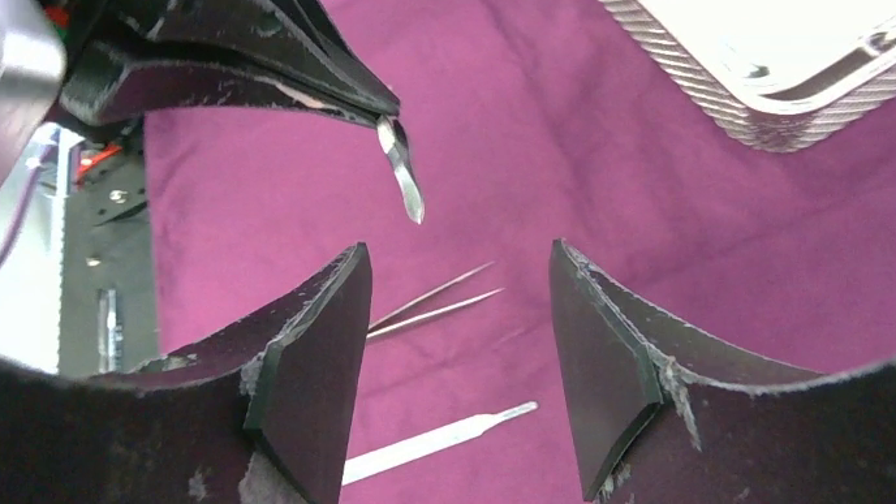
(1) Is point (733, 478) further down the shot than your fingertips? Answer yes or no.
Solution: Yes.
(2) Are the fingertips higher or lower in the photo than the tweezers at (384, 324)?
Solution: Higher.
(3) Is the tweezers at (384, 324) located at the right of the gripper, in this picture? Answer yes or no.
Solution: No.
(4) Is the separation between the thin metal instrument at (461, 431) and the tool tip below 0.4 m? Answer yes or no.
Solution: Yes.
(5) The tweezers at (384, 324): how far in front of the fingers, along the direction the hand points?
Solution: About 2.8 in.
